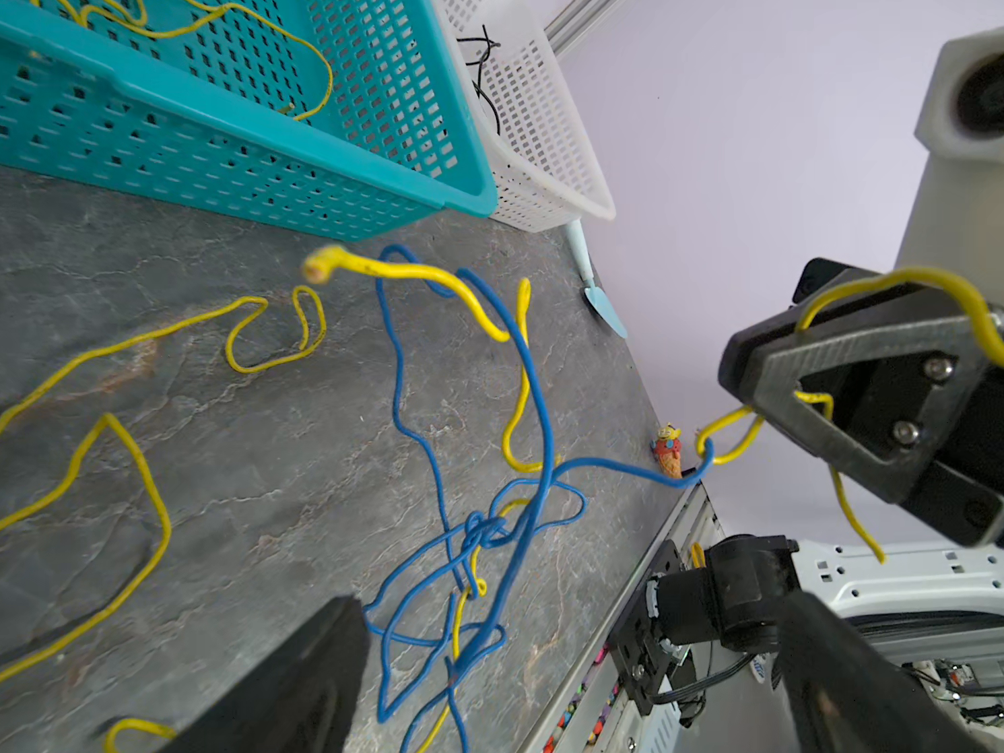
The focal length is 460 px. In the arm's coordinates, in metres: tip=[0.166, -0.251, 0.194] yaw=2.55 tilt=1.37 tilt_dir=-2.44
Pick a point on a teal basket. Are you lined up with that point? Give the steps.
Teal basket: at (99, 105)
Spot straight below the gripper: (179, 724)
Gap right in the image ~ -0.135 m
Gap up in the image ~ 0.148 m
Image right, in the arm's axes = (cos(yaw), sin(yaw)) = (cos(2.55), sin(2.55)) = (-0.830, 0.558)
Image up, in the arm's axes = (-sin(yaw), cos(yaw)) = (-0.558, -0.830)
Move = gap right * image right + gap up * image up = -0.135 * (-0.830, 0.558) + 0.148 * (-0.558, -0.830) = (0.029, -0.198) m
Goal = tip + move = (0.166, -0.251) + (0.029, -0.198) = (0.195, -0.449) m
Length of the move = sqrt(0.029**2 + (-0.198)**2) = 0.200 m
Lined up (within 0.02 m)? 0.200 >= 0.02, so no
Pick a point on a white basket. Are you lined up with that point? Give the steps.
White basket: at (553, 189)
Spot straight below the gripper: (179, 724)
Gap right in the image ~ 0.069 m
Gap up in the image ~ 0.361 m
Image right, in the arm's axes = (cos(yaw), sin(yaw)) = (cos(2.55), sin(2.55)) = (-0.830, 0.558)
Image up, in the arm's axes = (-sin(yaw), cos(yaw)) = (-0.558, -0.830)
Move = gap right * image right + gap up * image up = 0.069 * (-0.830, 0.558) + 0.361 * (-0.558, -0.830) = (-0.259, -0.261) m
Goal = tip + move = (0.166, -0.251) + (-0.259, -0.261) = (-0.093, -0.512) m
Length of the move = sqrt((-0.259)**2 + (-0.261)**2) = 0.368 m
Lined up (within 0.02 m)? 0.368 >= 0.02, so no
